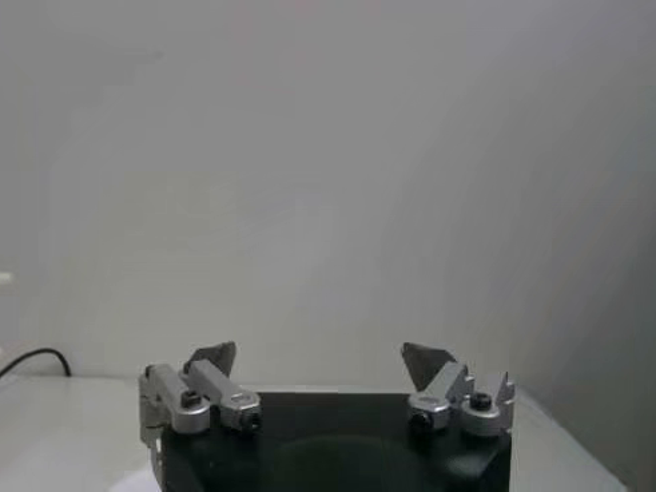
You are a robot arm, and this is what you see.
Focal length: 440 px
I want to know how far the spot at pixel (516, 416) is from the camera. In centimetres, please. 51.6 centimetres
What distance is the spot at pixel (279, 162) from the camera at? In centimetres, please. 60.1 centimetres
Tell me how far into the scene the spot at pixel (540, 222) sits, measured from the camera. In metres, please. 0.604 metres
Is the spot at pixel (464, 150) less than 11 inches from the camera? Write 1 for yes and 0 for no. 0
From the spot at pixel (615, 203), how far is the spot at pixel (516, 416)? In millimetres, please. 312 millimetres
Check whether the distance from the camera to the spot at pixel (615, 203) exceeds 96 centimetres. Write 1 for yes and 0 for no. 0
